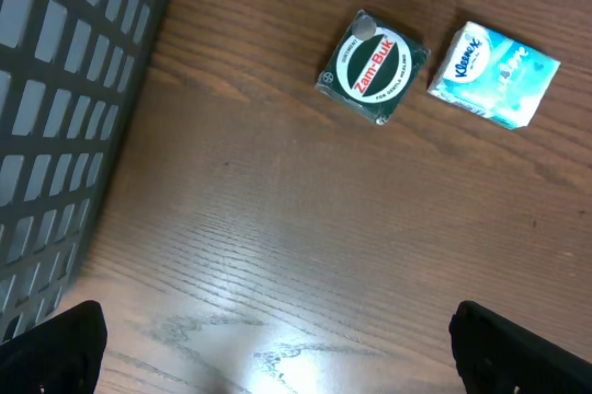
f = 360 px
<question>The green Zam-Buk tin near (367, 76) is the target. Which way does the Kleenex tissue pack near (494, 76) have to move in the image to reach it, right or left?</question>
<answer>left</answer>
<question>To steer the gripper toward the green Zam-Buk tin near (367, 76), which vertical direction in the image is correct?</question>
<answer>up</answer>
